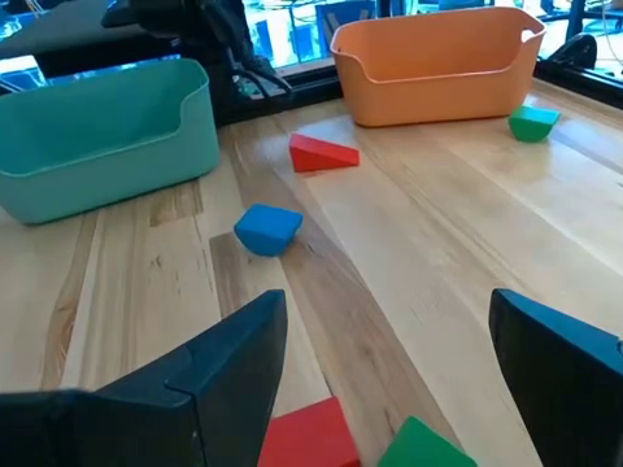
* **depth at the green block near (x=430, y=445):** 15.2 cm.
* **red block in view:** Y.
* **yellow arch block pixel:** Yellow arch block not found.
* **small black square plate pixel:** No small black square plate in view.
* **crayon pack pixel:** Not in frame.
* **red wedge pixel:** (x=318, y=153)
